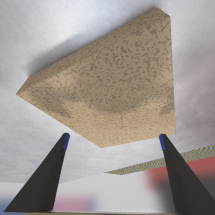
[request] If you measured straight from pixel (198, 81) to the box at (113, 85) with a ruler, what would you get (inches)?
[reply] 4.3 inches
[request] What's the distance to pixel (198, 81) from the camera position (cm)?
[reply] 12.9 centimetres
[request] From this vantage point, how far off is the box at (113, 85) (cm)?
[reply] 10.0 centimetres
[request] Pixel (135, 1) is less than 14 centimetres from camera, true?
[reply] yes
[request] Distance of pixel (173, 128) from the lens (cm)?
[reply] 16.2 centimetres
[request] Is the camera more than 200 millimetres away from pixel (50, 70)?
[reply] no
